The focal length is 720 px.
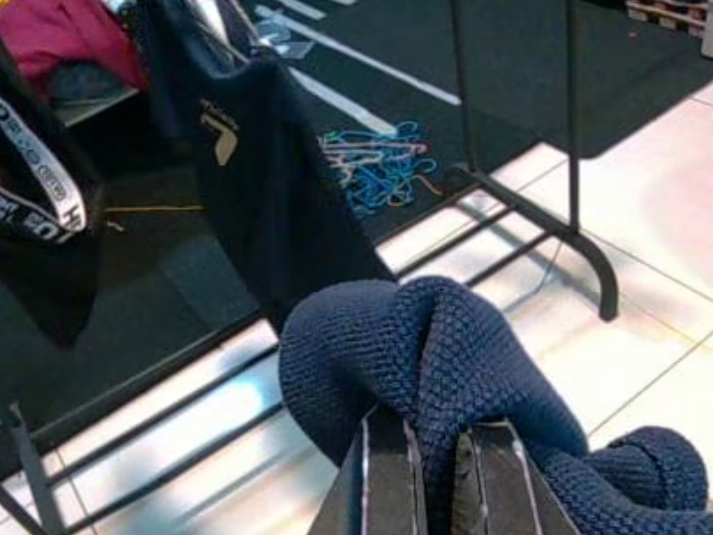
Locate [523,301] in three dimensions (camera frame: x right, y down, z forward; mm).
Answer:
(321, 65, 1345)

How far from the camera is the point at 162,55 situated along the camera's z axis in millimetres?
780

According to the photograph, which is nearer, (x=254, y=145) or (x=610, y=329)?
(x=254, y=145)

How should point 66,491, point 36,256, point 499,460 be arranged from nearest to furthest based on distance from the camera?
point 499,460 → point 36,256 → point 66,491

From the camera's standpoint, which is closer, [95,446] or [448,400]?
[448,400]

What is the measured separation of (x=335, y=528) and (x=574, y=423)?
0.05 metres

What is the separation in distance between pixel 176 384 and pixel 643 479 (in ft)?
4.18

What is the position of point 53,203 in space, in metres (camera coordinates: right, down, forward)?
(-0.267, -0.056, 0.647)

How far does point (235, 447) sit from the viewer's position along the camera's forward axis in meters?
1.20

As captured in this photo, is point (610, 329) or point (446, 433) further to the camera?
point (610, 329)

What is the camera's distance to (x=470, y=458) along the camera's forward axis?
0.09 metres

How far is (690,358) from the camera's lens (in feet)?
3.88

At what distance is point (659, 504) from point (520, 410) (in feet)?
0.16

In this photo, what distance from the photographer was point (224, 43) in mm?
727

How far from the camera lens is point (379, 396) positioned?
0.10m

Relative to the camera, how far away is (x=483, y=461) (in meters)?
0.08

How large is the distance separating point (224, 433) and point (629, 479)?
3.809 ft

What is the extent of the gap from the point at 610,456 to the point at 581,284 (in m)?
1.29

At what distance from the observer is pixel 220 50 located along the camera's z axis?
72.9cm

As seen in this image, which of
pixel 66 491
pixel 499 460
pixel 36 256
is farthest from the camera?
pixel 66 491

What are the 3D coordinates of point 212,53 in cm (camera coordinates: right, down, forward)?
(-14.2, -21.3, 73.4)

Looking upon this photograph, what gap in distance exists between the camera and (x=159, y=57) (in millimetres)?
784
